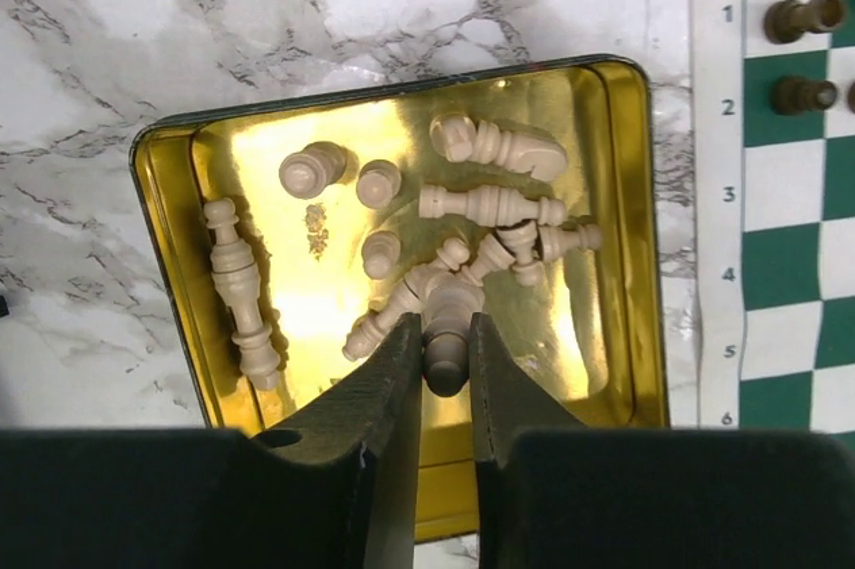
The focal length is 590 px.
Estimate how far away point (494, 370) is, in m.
0.10
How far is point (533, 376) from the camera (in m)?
0.27
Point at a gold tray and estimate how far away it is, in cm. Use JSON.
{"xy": [576, 325], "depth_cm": 26.3}
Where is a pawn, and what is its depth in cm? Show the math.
Pixel: (802, 95)
Endpoints: (771, 95), (836, 95)
Size in the image = 836 − 771 = 65 px
True size ≈ 2.6 cm
Distance = focal length × true size / size in the image = 590 × 2.6 / 65 = 23.6 cm
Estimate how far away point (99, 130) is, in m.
0.23
